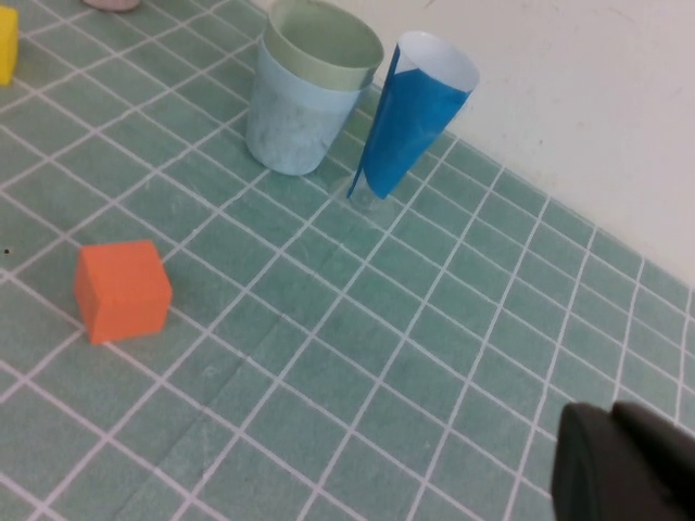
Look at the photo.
nearer to lens (the point at (x=310, y=202) / the point at (x=441, y=436))	the point at (x=441, y=436)
estimated depth of the point at (x=361, y=96)	444 mm
camera range to the point at (x=210, y=212)	431 mm
estimated depth of the point at (x=517, y=342)	465 mm
camera depth of the point at (x=274, y=295)	406 mm
